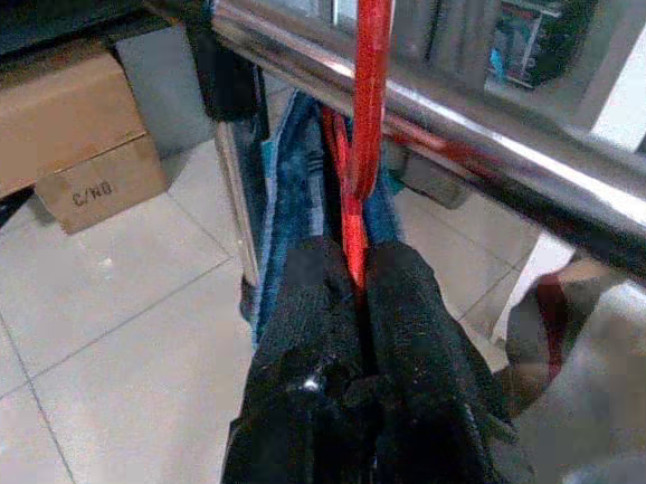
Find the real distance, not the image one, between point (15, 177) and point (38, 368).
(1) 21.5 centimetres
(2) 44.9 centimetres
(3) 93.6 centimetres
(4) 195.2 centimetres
2
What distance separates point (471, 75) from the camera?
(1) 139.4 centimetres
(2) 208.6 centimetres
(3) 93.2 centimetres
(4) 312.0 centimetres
3
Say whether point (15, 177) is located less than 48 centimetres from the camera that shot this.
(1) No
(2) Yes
1
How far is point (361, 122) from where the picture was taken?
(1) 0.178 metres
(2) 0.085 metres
2
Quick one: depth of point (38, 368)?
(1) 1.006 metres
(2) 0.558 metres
1
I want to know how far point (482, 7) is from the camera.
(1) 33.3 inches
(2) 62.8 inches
1
